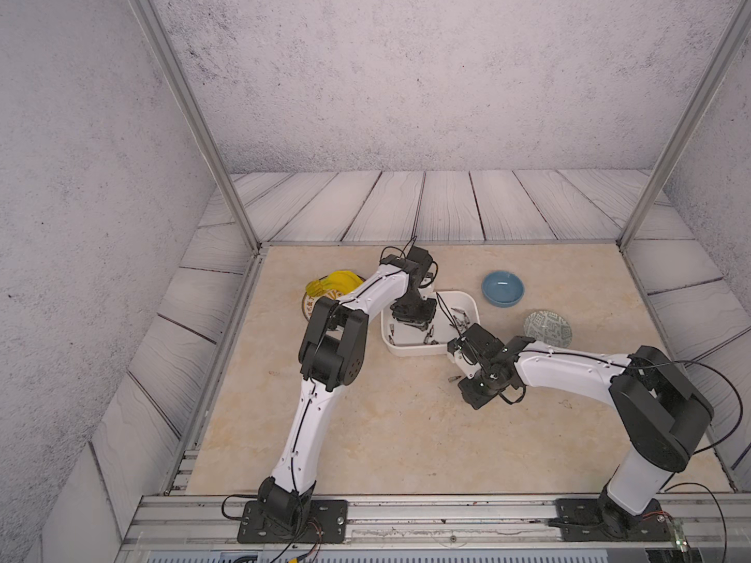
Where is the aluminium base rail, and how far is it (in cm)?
(700, 522), 75.4 cm
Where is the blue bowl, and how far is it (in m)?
(504, 290), 1.092 m
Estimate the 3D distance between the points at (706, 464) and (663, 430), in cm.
52.1
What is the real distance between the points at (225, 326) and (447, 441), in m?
0.685
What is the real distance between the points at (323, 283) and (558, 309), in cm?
65.2
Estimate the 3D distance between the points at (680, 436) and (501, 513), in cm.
43.1
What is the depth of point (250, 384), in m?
0.942
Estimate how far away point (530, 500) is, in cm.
77.8
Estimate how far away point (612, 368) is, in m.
0.519
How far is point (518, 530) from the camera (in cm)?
73.6
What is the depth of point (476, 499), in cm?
78.5
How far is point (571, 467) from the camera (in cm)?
81.6
